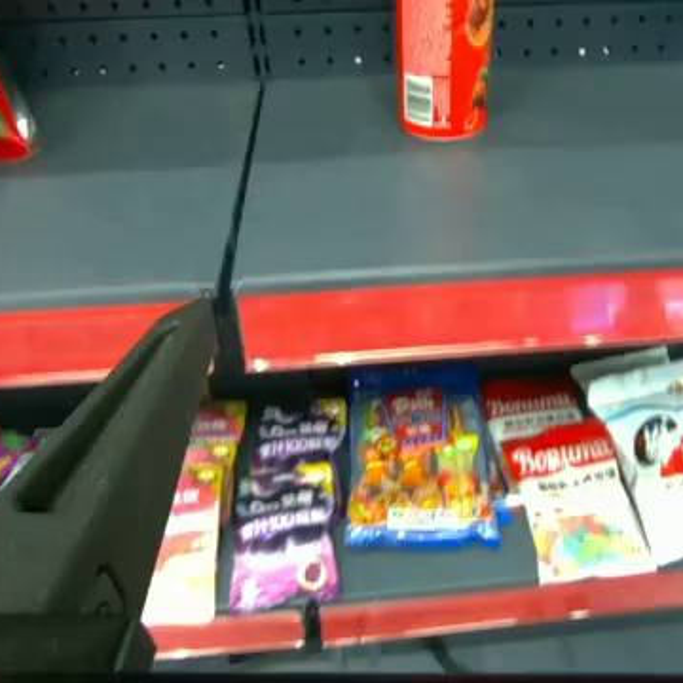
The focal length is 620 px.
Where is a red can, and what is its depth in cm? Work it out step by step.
Location: (441, 69)
Endpoints: (397, 70), (488, 70)
Span in the image = 488 − 397 = 91 px
True span ≈ 6.4 cm
Depth = focal length × true span ÷ span in the image = 620 × 6.4 ÷ 91 = 43.6 cm
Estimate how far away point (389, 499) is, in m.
0.681
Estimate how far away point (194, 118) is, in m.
0.499
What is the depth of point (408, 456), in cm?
71.7
